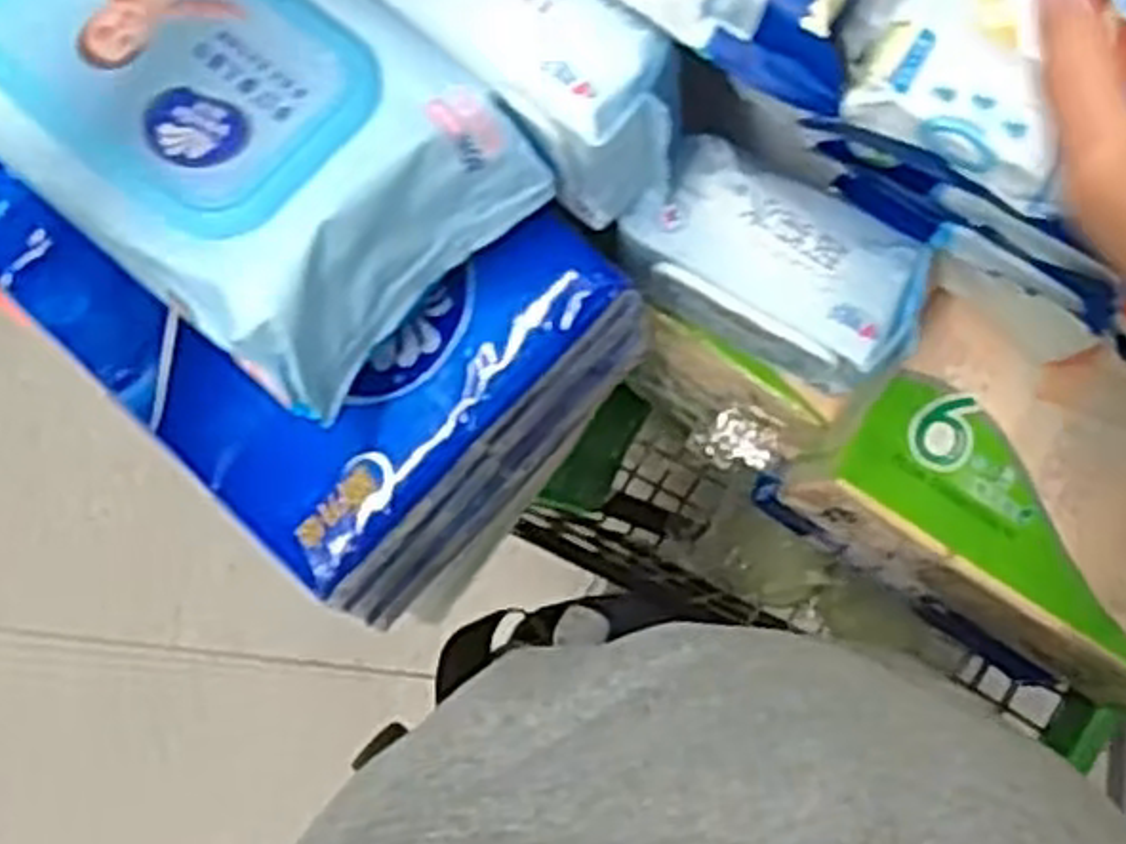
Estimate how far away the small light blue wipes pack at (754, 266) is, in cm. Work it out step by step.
Edges: (641, 202), (913, 338)
Physical size ≈ 11.3 cm
Size in the image = √((913 - 641)² + (338 - 202)²) = 304 px
Focal length ≈ 1260 px
Depth = focal length · physical size / size in the image = 1260 · 11.3 / 304 = 46.8 cm
